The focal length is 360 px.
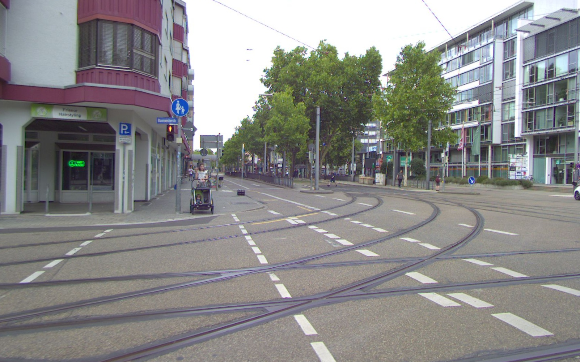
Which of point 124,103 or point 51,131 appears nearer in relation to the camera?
point 124,103

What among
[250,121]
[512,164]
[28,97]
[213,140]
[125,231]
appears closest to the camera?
[125,231]

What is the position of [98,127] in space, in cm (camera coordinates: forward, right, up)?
(1508, -834, 225)

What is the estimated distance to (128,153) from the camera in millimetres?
11942

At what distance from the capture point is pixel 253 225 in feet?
31.0

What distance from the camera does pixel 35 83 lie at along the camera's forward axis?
10446 mm

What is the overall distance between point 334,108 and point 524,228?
4416 cm

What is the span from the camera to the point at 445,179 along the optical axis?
56.0 meters

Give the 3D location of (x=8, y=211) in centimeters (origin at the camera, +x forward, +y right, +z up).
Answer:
(1072, -878, -93)

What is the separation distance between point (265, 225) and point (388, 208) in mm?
6497

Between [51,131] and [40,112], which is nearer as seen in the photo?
[40,112]

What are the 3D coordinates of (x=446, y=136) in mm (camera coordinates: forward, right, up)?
(38872, 16701, 4654)

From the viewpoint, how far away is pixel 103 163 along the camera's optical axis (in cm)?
1515

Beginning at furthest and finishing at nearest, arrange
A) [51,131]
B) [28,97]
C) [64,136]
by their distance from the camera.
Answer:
[64,136], [51,131], [28,97]

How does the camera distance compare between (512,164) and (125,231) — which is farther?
(512,164)

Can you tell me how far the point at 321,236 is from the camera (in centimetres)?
811

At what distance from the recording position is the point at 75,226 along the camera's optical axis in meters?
8.86

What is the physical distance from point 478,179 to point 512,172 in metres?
4.52

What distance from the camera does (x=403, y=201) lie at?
1795cm

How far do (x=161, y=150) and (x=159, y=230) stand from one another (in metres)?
16.1

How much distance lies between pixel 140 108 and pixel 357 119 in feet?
164

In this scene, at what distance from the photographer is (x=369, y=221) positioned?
10754 mm

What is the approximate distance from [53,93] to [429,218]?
12.5 metres
